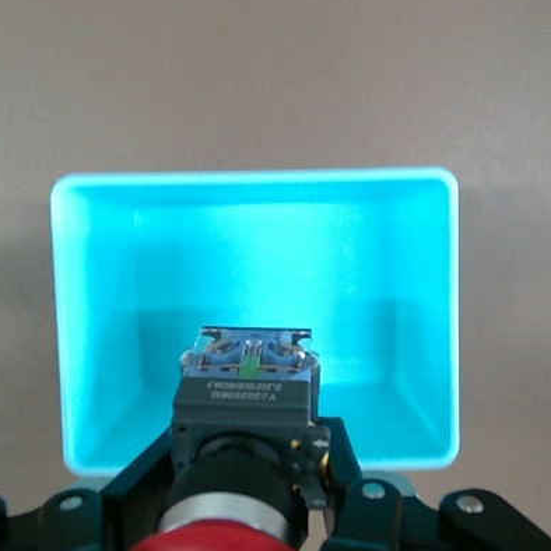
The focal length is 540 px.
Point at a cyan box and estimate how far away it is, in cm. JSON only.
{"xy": [344, 255], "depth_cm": 26.1}
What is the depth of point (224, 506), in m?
0.102
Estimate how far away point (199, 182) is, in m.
0.195
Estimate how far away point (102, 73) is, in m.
0.253
